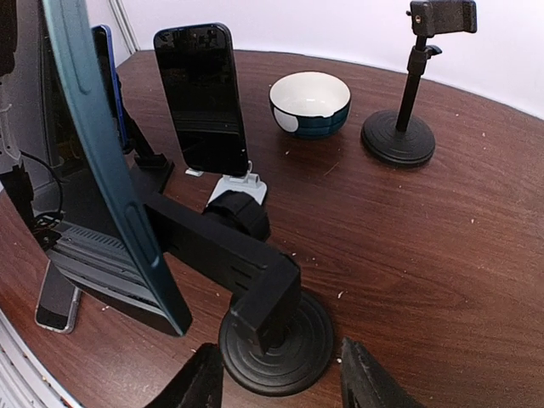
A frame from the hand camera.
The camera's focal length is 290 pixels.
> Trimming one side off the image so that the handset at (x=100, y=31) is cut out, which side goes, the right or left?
left
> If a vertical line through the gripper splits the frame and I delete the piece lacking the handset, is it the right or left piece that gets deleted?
right
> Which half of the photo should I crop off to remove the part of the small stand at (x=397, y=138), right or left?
right
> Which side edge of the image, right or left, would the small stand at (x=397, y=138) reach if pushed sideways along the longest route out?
left
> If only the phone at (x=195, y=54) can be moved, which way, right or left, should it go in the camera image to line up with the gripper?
right
